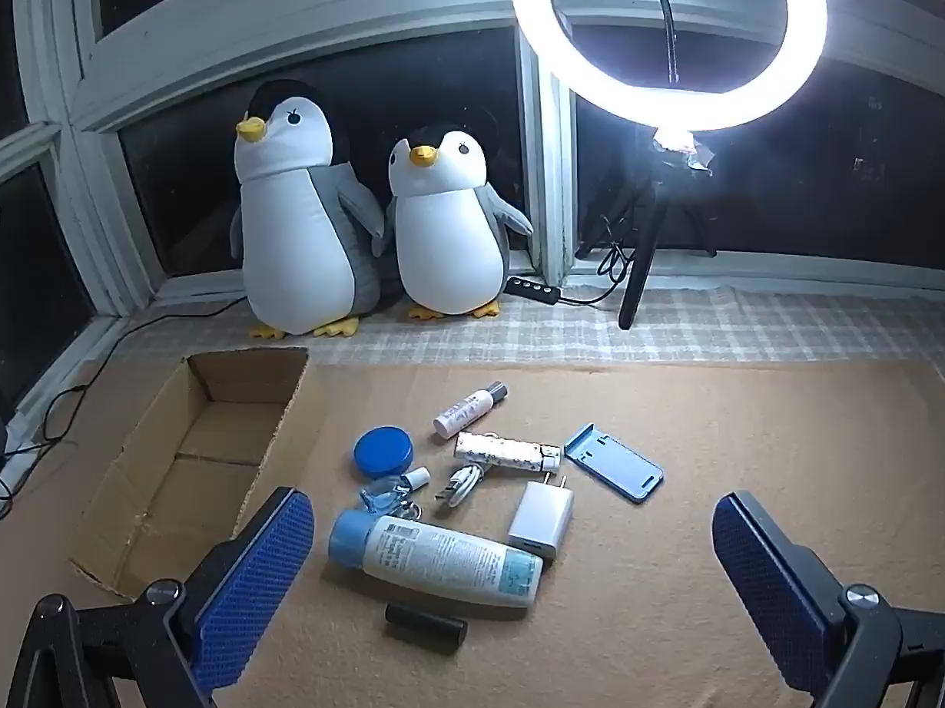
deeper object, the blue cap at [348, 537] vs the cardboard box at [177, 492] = The cardboard box
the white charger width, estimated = 4 centimetres
